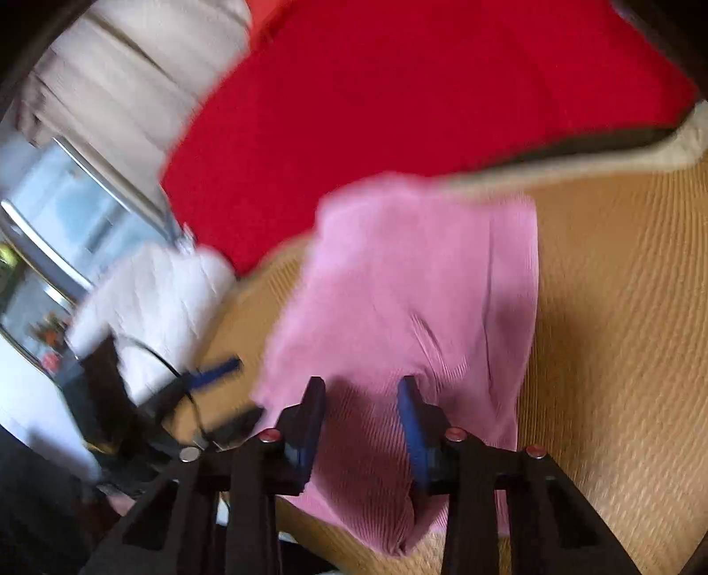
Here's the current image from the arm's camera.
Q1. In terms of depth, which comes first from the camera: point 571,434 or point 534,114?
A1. Point 571,434

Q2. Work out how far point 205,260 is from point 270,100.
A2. 40.4 cm

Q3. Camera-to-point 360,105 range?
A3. 35.5 cm

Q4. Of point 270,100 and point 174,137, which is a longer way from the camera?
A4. Point 174,137

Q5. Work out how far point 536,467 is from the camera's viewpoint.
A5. 5.7 cm

